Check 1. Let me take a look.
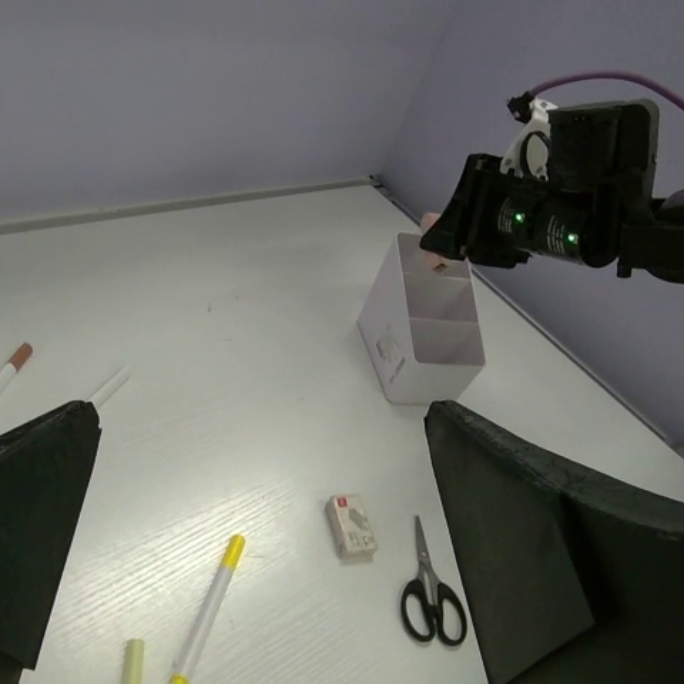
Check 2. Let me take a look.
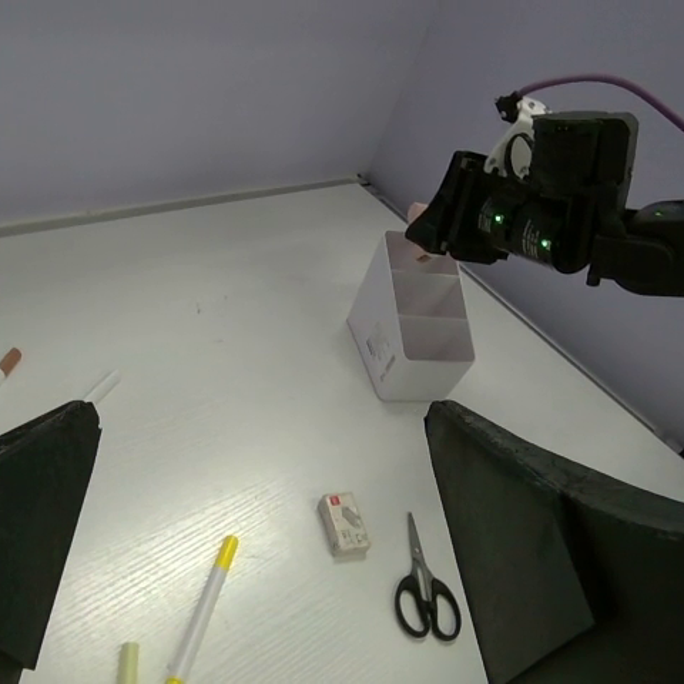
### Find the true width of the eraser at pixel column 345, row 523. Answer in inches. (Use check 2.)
Around 1.3 inches.

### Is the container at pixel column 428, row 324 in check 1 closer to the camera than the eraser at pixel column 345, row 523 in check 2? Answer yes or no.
No.

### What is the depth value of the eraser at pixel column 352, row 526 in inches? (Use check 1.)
Around 19.6 inches.

